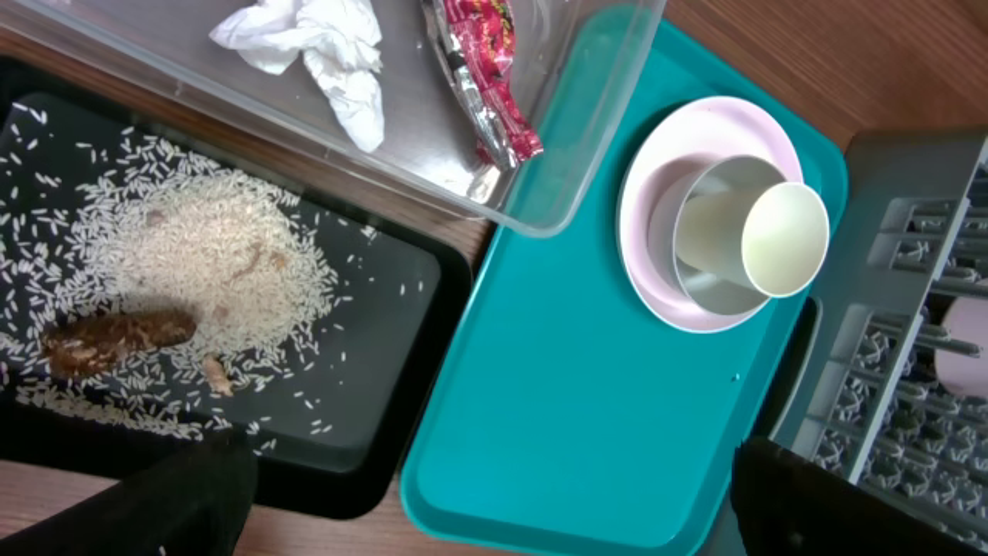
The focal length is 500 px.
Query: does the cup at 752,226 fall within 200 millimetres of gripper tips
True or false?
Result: false
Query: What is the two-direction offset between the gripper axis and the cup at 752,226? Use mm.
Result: To line the gripper up with the cup at 752,226 in its own frame, it should move 163 millimetres right and 37 millimetres down.
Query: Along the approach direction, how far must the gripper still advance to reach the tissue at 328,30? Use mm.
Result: The axial distance from the jaws to the tissue at 328,30 is 204 millimetres.
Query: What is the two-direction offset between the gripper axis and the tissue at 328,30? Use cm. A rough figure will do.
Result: The sideways and vertical offset from the gripper's axis to the tissue at 328,30 is 8 centimetres left and 7 centimetres up.
